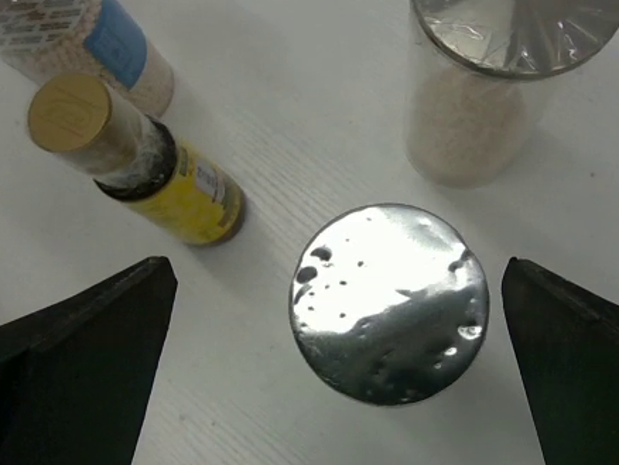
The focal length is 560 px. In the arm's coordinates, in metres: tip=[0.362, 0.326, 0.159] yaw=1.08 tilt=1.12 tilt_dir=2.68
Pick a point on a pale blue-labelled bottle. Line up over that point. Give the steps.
Pale blue-labelled bottle: pixel (389, 303)
Spot straight below the gripper: (337, 273)
Gap right in the image ≈ 0.015 m
Gap up in the image ≈ -0.008 m
Image right, in the arm's axes = (cos(yaw), sin(yaw)) = (cos(1.08), sin(1.08)) = (0.471, 0.882)
Image up, in the arm's axes = (-sin(yaw), cos(yaw)) = (-0.882, 0.471)
Move = gap right * image right + gap up * image up = 0.015 * (0.471, 0.882) + (-0.008) * (-0.882, 0.471) = (0.014, 0.009) m
New position = tip + move = (0.362, 0.326) + (0.014, 0.009) = (0.376, 0.335) m
Length of the move = sqrt(0.014^2 + 0.009^2) = 0.017 m
Lined up before the move (within 0.02 m)? 0.017 < 0.02, so yes
